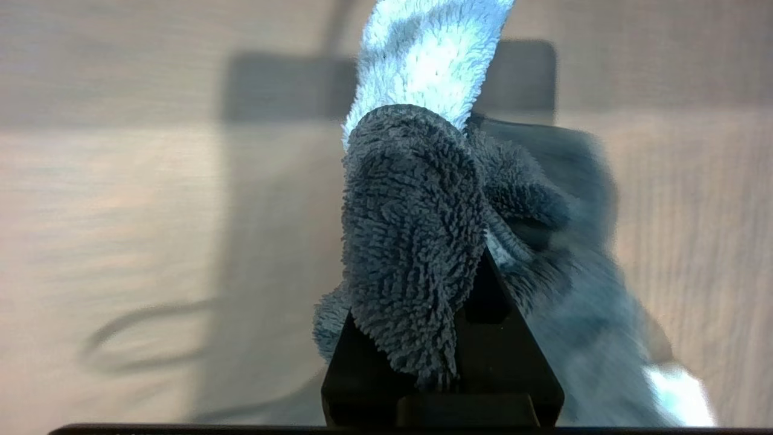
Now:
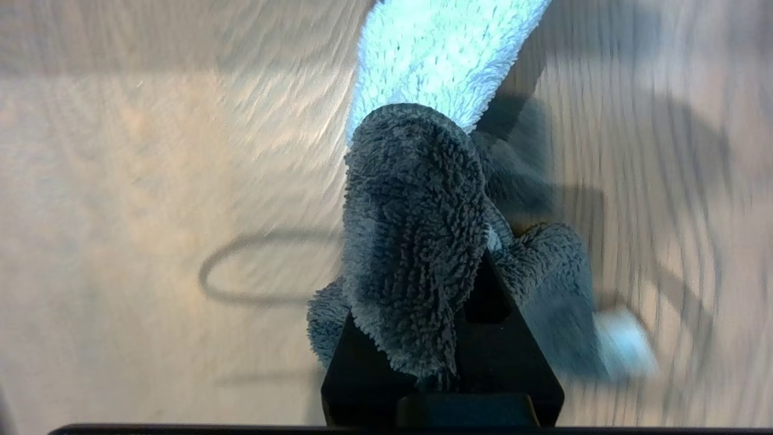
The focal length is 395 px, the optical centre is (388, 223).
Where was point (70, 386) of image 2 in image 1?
out of view
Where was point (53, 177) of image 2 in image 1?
out of view
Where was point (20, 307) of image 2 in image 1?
out of view
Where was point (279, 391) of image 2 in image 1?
out of view
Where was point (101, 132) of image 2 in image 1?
out of view
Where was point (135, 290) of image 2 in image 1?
out of view
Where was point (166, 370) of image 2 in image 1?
out of view
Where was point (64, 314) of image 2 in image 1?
out of view
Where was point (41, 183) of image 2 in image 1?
out of view
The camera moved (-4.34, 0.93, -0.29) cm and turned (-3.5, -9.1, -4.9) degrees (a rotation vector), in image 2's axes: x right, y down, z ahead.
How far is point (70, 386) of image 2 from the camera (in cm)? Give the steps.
Match in image 1: out of view, so can't triangulate
Estimated depth ≈ 32.4 cm
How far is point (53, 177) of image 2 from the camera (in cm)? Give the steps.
Match in image 1: out of view, so can't triangulate
Estimated depth ≈ 26.5 cm
